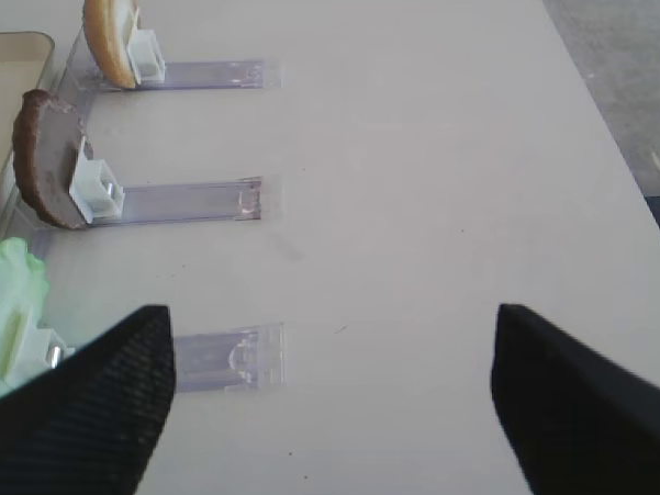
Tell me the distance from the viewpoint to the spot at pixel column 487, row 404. 12.4 in
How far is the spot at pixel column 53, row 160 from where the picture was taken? 13.2 in
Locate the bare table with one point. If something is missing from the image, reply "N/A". column 421, row 180
